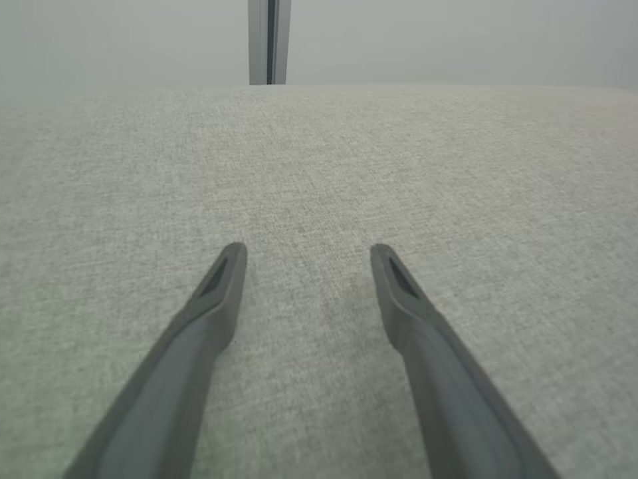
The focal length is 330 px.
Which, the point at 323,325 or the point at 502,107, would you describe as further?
the point at 502,107

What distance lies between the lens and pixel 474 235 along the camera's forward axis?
0.137 metres

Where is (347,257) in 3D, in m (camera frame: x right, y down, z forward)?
(0.011, 0.007, 0.122)

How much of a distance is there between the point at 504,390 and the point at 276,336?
0.068 metres

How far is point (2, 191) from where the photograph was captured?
133 millimetres

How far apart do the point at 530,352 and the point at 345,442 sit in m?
0.066

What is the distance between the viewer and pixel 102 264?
0.363 ft

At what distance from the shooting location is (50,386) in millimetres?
83

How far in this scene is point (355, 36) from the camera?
0.531 m

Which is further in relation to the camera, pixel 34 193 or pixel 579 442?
pixel 34 193

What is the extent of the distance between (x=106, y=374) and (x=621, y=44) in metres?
1.052

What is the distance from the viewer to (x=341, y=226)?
133 millimetres

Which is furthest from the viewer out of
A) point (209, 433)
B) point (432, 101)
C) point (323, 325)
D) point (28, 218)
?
point (432, 101)

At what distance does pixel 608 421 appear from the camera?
0.300 feet

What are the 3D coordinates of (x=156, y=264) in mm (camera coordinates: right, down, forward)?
(-56, 9, 112)

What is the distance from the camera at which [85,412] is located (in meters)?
0.080

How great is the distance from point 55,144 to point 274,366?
166 mm

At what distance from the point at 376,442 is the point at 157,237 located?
99 mm

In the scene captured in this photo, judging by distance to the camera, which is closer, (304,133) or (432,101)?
(304,133)

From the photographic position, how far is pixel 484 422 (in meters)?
0.056

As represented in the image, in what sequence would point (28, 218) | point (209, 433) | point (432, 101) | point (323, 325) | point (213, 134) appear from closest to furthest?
1. point (209, 433)
2. point (323, 325)
3. point (28, 218)
4. point (213, 134)
5. point (432, 101)

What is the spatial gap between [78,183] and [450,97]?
0.261 m

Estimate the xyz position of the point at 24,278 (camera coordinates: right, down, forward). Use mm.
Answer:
(-97, 13, 104)
